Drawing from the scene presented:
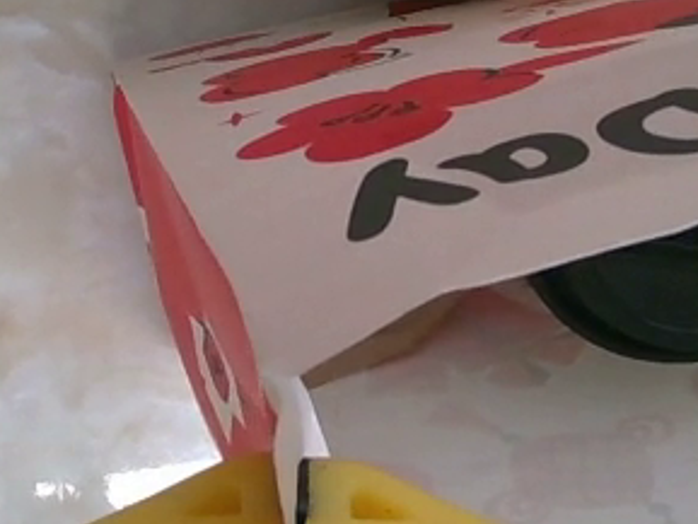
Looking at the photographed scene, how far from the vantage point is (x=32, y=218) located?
323mm

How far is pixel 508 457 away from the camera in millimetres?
235

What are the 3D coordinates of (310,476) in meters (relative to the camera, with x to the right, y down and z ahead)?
(-0.004, 0.019, 0.087)

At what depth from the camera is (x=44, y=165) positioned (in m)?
0.320

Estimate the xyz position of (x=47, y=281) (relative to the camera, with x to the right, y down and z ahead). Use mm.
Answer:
(-106, 7, 329)

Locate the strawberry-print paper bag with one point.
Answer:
(595, 138)

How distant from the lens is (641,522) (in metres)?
0.210

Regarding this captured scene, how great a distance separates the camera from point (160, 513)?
8.0 centimetres

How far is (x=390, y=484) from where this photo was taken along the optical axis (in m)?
0.087

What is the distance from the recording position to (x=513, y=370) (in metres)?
0.270

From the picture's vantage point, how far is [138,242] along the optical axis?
1.096 feet
